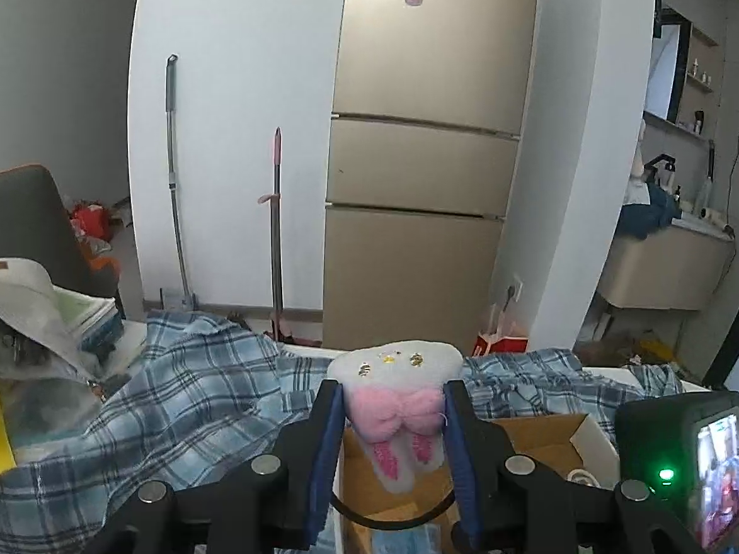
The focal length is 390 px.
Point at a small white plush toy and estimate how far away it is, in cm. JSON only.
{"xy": [394, 401], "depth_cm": 11.1}
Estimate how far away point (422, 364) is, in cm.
12.1
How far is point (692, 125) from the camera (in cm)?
143.6
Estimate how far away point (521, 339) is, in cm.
140.6
